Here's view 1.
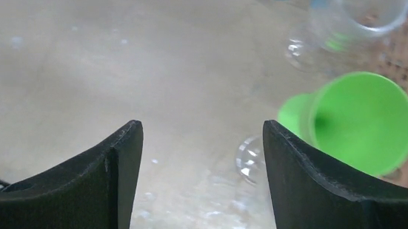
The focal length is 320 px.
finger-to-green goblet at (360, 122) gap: 0.220 meters
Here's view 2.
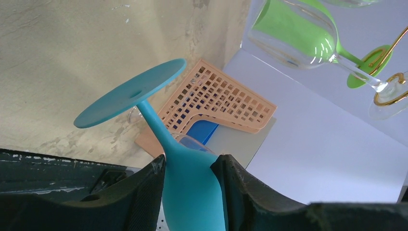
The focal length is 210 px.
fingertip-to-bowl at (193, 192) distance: 0.028 meters
